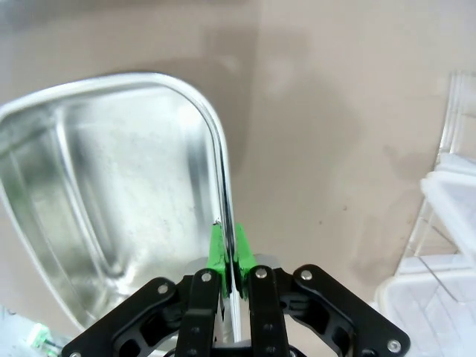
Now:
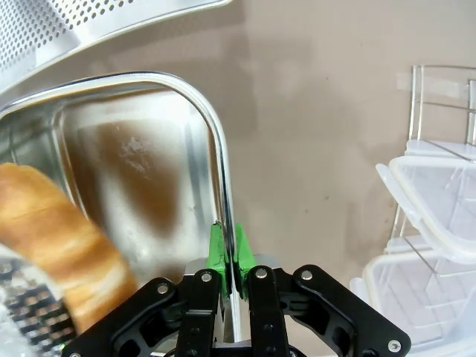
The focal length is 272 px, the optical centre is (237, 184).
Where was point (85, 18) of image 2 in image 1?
out of view
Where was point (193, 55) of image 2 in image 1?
[207, 20]
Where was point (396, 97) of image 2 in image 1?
[433, 103]
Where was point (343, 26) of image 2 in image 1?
[387, 15]
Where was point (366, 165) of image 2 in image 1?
[392, 176]
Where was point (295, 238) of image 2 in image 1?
[303, 252]
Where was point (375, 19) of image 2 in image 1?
[420, 15]
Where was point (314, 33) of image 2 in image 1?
[355, 17]
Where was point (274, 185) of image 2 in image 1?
[288, 189]
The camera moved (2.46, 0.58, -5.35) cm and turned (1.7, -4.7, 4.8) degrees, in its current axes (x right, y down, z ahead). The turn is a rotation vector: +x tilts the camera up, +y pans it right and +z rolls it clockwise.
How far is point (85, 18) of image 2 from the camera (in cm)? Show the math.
Match in image 1: out of view, so can't triangulate
Depth by eye: about 23.5 cm
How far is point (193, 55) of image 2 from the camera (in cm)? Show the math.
Match in image 1: (207, 20)
Lens distortion: too large to triangulate
Depth by eye: about 24.4 cm
